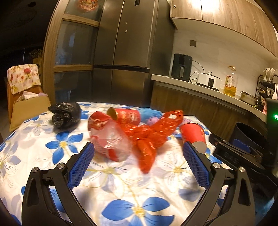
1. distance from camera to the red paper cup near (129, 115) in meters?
approx. 0.28 meters
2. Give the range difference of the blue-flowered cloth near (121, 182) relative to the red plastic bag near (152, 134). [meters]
approx. -0.06 meters
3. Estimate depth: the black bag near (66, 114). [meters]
approx. 0.23 meters
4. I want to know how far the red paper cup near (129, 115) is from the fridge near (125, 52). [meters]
approx. 0.80 meters
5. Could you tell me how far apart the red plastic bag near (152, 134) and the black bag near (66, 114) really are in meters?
approx. 0.22 meters
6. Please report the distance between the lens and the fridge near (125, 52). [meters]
approx. 0.85 meters
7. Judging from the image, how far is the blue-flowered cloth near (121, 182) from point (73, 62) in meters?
approx. 1.29 meters
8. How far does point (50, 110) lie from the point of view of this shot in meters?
approx. 0.23 meters
